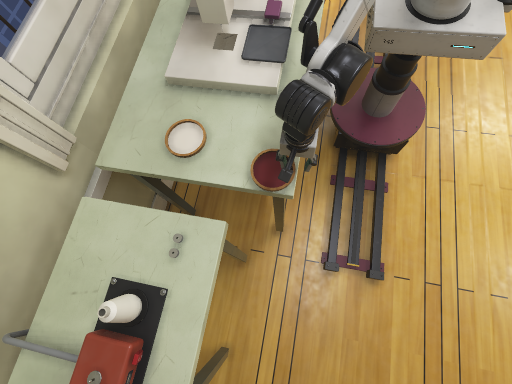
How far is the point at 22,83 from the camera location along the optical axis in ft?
2.515

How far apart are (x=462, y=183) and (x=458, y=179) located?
0.029m

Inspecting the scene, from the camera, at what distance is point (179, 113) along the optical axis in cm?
86.4

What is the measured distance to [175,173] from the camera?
0.798 metres

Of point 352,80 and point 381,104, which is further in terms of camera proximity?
point 381,104

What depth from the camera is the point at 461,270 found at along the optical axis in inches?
53.35

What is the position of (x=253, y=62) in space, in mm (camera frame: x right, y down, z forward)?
(-8, -409, 851)

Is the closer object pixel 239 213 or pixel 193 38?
pixel 193 38

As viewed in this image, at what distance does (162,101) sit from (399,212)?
1.305 meters

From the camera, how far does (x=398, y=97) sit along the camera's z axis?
123.7cm

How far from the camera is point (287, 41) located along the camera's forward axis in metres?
0.860

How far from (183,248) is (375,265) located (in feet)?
3.426

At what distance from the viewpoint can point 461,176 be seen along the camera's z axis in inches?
59.16

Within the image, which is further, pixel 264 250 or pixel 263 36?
pixel 264 250

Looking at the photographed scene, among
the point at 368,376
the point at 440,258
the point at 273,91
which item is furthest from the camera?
the point at 440,258

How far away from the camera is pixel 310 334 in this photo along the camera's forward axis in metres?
1.326

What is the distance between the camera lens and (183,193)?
1.620m

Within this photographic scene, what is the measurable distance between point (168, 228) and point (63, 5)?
31.14 inches

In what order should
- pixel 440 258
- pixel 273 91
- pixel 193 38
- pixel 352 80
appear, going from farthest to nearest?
pixel 440 258 → pixel 193 38 → pixel 273 91 → pixel 352 80

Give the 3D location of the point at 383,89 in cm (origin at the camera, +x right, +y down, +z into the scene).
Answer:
(56.9, -45.7, 120.1)

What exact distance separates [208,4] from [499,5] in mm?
884

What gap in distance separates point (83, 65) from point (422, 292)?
176.7 cm

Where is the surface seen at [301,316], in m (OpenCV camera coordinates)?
(0.229, 0.627, 1.355)
